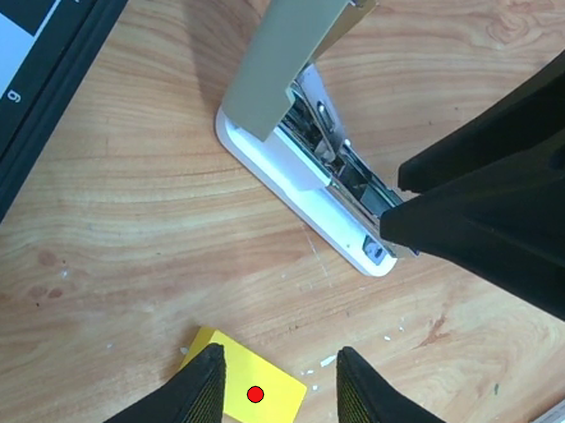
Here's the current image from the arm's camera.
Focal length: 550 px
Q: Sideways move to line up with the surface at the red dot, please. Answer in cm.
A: 0.9cm left.
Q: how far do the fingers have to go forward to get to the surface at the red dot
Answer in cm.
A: About 2.1cm.
